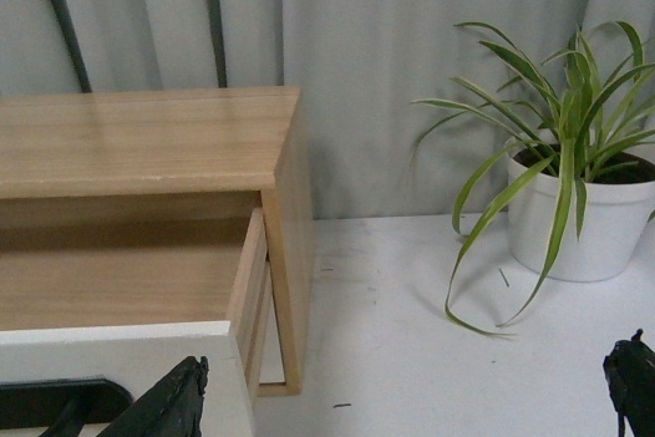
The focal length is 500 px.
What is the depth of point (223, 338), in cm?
22.3
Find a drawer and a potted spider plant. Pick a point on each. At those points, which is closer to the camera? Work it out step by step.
Drawer: at (111, 300), depth ≈ 36.8 cm
Potted spider plant: at (631, 161), depth ≈ 57.3 cm
Comparison: 36.8 < 57.3
Closer to the camera: drawer
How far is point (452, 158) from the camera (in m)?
0.682
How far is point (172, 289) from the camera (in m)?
0.378
